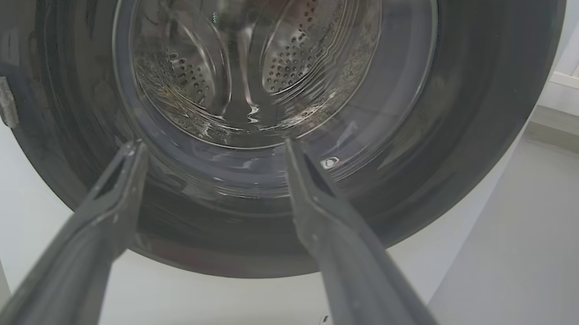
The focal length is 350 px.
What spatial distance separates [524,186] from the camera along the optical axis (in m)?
1.238

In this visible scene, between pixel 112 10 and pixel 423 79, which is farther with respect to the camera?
pixel 423 79

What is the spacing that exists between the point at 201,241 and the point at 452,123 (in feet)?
0.962

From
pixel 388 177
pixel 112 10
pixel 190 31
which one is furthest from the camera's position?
pixel 388 177

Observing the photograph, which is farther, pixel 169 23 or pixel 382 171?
pixel 382 171

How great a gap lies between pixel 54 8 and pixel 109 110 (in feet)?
0.349

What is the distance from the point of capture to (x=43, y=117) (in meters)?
0.279

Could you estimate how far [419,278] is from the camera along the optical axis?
568mm

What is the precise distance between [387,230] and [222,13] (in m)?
0.298

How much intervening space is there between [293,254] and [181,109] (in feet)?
0.701

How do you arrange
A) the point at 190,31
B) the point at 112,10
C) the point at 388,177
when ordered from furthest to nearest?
1. the point at 388,177
2. the point at 190,31
3. the point at 112,10

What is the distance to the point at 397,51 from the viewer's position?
0.385 meters

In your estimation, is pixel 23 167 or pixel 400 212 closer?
pixel 23 167

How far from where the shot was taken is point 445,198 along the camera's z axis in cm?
42.0

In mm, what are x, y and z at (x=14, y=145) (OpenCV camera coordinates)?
(-279, -15, 311)

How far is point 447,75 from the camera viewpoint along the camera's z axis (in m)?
0.363

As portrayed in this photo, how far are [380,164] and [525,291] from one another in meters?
0.653

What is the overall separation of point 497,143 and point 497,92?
2.15 inches

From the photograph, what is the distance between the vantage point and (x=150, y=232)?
375mm

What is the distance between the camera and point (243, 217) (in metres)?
0.407

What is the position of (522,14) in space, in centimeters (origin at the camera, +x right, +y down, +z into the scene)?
(19.8, -12.8, 32.4)

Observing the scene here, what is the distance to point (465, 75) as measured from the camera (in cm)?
35.9

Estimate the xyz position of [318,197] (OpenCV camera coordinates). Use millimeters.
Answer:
(6, 7, 79)
